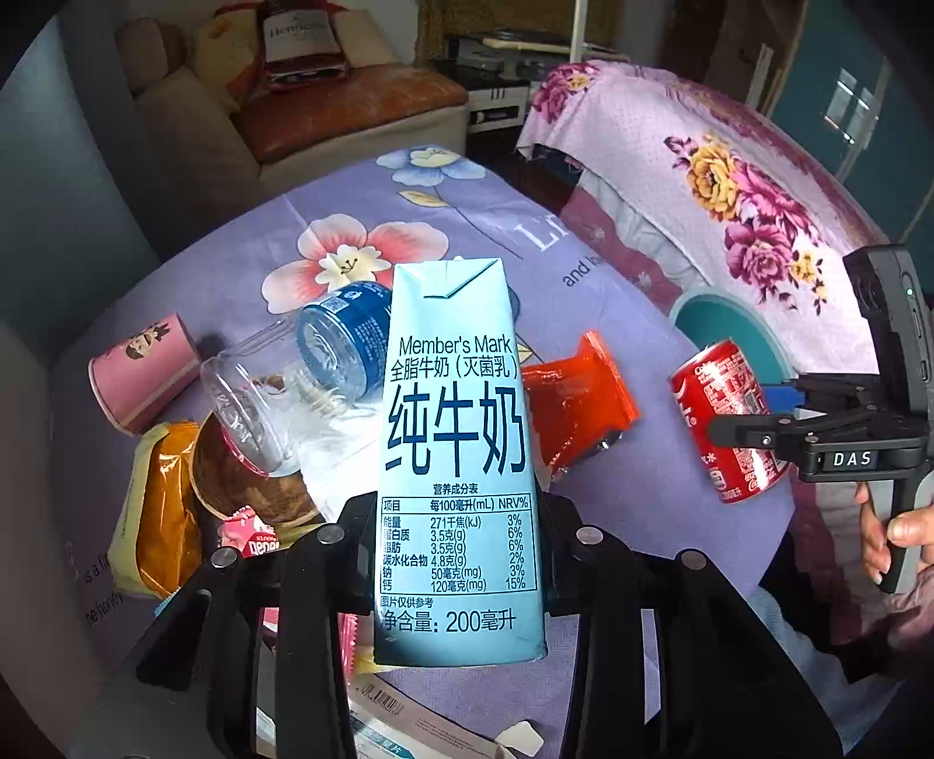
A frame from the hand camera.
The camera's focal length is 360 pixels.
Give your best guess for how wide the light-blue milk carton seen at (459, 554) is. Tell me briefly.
It's about 3.6 cm across.

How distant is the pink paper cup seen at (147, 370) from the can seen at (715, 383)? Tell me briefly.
Around 36.0 cm.

